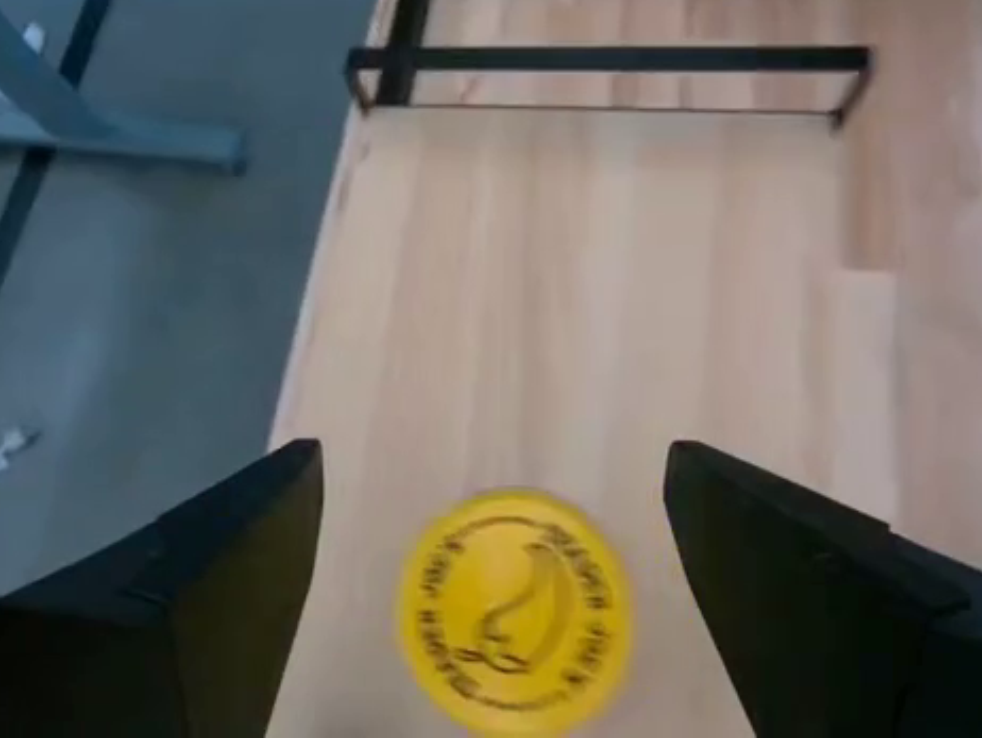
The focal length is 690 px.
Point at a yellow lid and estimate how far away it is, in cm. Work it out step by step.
Location: (513, 607)
Edge pixels: (400, 613), (632, 613)
Size in the image = 632 - 400 = 232 px
Actual size: about 4.6 cm
Depth = focal length * actual size / size in the image = 690 * 4.6 / 232 = 13.7 cm
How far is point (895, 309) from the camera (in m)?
0.390
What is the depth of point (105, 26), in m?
1.646
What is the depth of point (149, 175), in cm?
143.7
